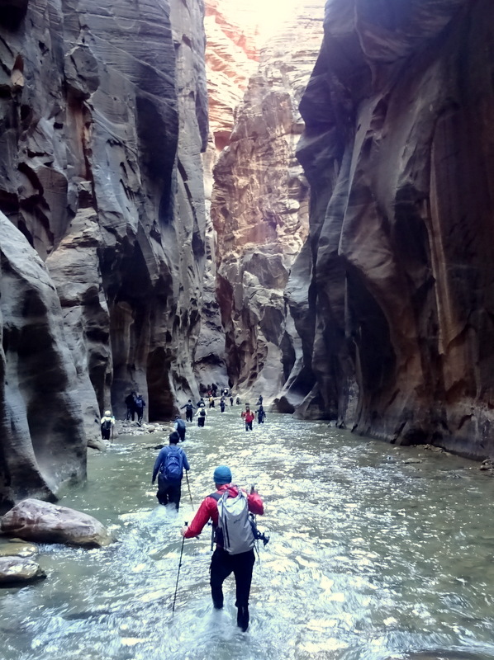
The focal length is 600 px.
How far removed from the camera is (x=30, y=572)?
6492mm

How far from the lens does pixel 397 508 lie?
9.76 m

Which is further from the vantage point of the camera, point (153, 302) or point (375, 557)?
point (153, 302)

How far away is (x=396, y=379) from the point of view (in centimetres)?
2012

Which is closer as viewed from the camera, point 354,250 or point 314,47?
point 354,250

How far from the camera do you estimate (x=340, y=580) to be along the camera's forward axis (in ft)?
21.5

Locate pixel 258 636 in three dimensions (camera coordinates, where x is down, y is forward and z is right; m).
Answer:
(2.64, 5.20, 0.10)

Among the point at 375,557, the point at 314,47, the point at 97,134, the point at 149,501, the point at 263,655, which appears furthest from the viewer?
the point at 314,47

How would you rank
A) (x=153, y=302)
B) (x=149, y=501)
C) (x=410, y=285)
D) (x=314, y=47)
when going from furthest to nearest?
(x=314, y=47), (x=153, y=302), (x=410, y=285), (x=149, y=501)

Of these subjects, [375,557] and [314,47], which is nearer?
[375,557]

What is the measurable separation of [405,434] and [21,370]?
1190 centimetres

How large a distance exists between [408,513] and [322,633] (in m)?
4.57

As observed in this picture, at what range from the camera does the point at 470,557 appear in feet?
23.7

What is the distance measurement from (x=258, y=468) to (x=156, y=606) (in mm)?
8350

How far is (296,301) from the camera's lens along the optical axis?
35.0m

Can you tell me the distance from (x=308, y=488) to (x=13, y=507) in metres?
5.44

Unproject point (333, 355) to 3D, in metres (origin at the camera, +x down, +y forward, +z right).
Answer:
(1.24, 28.81, 4.12)

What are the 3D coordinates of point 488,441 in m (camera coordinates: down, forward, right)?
(2.66, 14.37, 5.75)

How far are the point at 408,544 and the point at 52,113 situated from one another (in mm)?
19557

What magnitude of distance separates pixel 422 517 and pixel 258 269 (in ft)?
162

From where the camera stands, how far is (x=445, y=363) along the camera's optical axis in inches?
651

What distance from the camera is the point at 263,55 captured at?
71938 mm

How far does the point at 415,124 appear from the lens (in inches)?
668
